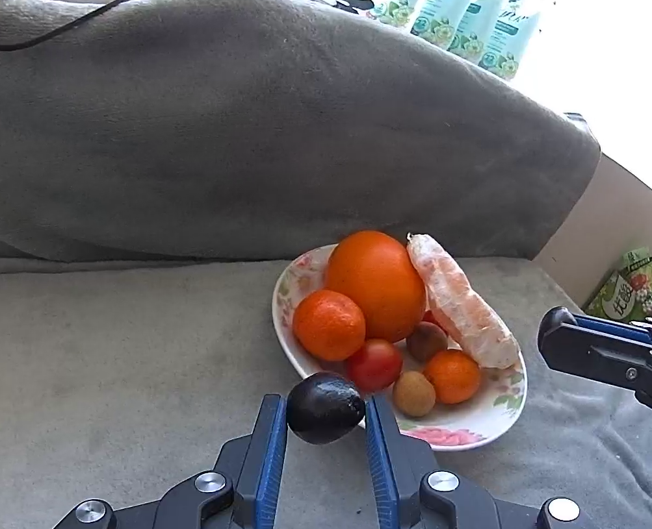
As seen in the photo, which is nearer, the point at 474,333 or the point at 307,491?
the point at 307,491

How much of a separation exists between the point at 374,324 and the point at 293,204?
115 millimetres

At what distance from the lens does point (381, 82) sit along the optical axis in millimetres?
254

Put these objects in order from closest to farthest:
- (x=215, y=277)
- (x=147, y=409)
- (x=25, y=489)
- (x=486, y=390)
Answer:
(x=25, y=489), (x=147, y=409), (x=486, y=390), (x=215, y=277)

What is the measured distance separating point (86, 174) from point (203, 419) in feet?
0.52

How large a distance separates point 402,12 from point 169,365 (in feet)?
1.45

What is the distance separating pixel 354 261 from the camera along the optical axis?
0.24 m

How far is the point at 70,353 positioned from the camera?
19.0 cm

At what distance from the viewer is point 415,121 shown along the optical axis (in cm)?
28.8

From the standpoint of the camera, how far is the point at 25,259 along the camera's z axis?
227mm

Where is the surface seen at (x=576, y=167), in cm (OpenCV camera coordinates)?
(29.3, -12.2, 39.6)

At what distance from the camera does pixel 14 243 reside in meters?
0.21

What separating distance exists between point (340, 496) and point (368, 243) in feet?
0.49

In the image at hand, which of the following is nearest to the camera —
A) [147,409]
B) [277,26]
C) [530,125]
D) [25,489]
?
[25,489]

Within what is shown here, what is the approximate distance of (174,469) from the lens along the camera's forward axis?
0.16 metres

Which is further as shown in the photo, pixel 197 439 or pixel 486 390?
pixel 486 390

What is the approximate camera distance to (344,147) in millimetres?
278

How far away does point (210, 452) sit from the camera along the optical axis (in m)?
0.17

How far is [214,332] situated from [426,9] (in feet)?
1.51

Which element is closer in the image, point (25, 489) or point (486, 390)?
point (25, 489)

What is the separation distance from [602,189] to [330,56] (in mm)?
481

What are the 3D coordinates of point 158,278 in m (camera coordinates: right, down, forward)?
(-0.117, 0.008, 0.261)

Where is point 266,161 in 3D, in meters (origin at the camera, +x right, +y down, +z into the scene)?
(-0.039, -0.068, 0.256)
